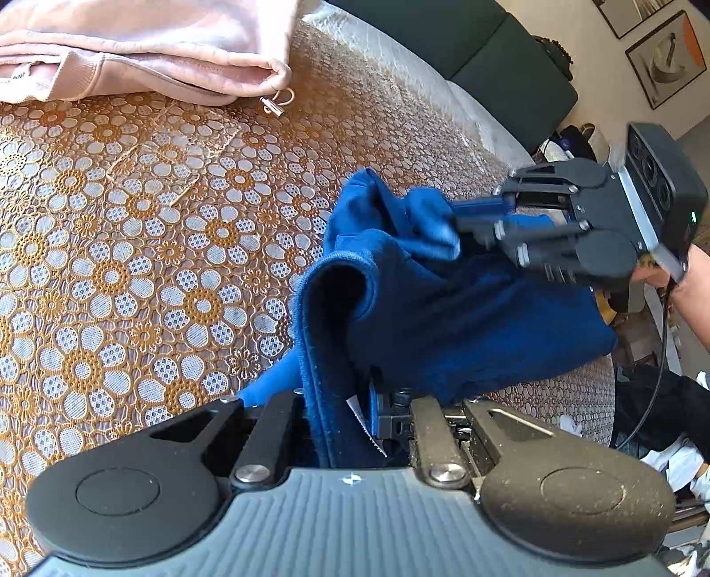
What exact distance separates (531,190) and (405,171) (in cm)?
14.7

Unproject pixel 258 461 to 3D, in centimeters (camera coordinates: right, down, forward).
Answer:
(-2.0, 3.6, 6.4)

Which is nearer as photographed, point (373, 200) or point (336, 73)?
point (373, 200)

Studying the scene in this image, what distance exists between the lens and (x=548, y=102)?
120.6cm

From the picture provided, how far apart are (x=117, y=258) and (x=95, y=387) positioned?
0.203 feet

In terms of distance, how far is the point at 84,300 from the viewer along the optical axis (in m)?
0.113

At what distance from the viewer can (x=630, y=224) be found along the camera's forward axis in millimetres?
164

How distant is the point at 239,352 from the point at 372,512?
0.116 m

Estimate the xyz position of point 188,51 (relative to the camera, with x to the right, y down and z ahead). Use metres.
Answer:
(-0.114, -0.170, 0.166)

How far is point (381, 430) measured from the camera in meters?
0.101

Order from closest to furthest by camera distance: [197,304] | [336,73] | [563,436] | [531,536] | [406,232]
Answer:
[531,536], [563,436], [197,304], [406,232], [336,73]

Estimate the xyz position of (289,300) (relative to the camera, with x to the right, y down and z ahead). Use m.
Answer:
(-0.034, 0.003, 0.178)

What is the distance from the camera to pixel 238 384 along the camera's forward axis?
143mm

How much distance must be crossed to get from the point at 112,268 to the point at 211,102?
146 millimetres

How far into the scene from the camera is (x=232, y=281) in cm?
16.2

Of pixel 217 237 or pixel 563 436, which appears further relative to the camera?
pixel 217 237

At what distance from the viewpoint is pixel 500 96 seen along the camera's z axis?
1201 millimetres

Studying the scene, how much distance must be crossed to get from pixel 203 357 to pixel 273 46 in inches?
9.86

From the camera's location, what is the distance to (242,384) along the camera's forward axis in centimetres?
14.4

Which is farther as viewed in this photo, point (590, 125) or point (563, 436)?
point (590, 125)

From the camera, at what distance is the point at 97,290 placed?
0.118 meters

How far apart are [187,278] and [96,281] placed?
0.153 feet

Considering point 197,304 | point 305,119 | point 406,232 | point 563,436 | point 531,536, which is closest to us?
point 531,536
